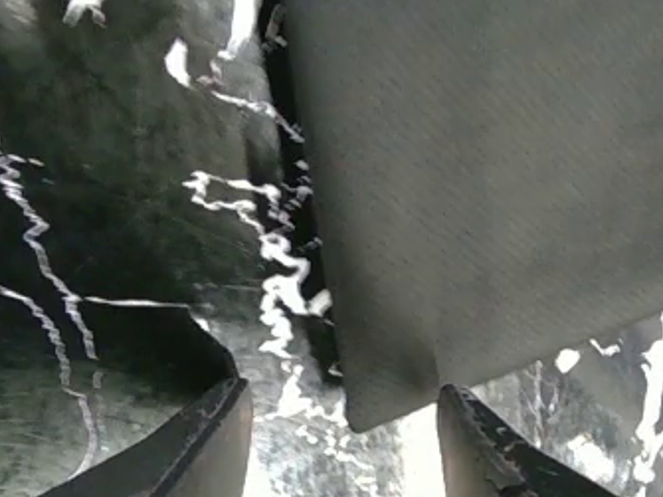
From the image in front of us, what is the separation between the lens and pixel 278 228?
0.461ft

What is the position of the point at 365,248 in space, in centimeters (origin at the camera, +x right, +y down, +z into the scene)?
(0.6, 0.0, 14.4)

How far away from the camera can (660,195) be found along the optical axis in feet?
0.533

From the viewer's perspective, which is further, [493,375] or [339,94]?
[493,375]

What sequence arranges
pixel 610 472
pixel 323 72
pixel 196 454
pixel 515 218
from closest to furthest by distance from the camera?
1. pixel 196 454
2. pixel 323 72
3. pixel 515 218
4. pixel 610 472

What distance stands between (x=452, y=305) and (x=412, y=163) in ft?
0.106

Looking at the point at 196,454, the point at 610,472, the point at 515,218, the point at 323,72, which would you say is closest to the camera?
the point at 196,454

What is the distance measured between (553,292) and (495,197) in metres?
0.028

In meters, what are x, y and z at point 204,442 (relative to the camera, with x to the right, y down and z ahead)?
(-0.019, 0.029, 0.113)

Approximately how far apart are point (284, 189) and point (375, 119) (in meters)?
0.020

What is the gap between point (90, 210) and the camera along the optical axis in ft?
0.407

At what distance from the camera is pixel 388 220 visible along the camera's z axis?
5.64 inches

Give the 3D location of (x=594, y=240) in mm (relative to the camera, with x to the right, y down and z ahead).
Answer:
(55, -2, 160)

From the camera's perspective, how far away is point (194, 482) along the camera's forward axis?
105 mm

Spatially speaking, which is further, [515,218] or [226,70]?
[515,218]

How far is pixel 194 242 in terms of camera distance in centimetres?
13.4

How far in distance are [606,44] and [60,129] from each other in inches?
3.87

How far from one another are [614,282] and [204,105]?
9.6cm

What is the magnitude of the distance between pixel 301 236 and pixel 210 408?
36 millimetres

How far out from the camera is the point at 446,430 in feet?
0.469

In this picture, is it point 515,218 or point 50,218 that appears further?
point 515,218

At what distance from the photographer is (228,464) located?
134mm

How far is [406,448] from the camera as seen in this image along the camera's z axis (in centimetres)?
17.9
